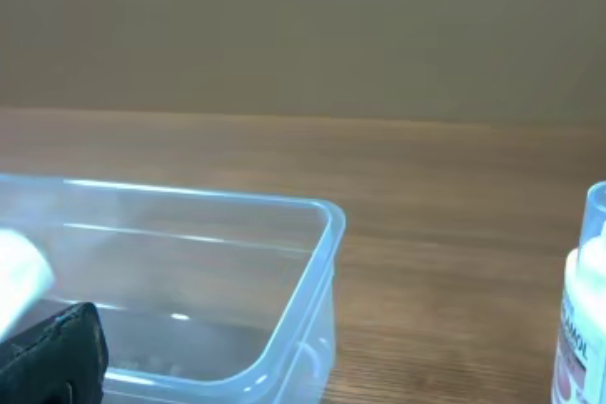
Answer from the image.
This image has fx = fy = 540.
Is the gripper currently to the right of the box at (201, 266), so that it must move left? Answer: Yes
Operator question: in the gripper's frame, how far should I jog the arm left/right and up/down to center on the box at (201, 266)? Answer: Left by 113 millimeters / down by 145 millimeters
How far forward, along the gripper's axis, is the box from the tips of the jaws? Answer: 200 millimeters
